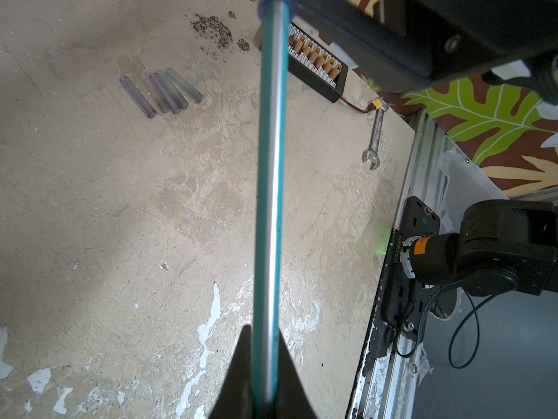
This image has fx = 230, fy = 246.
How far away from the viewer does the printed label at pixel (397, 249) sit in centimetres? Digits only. 36.8
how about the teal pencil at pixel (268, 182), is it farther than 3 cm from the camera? Yep
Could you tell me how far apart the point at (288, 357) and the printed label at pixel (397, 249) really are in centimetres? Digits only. 33.9
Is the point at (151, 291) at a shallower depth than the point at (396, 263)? Yep
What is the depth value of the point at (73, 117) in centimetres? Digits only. 21.1
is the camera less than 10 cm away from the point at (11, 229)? Nope
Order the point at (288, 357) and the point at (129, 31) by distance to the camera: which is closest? point at (288, 357)
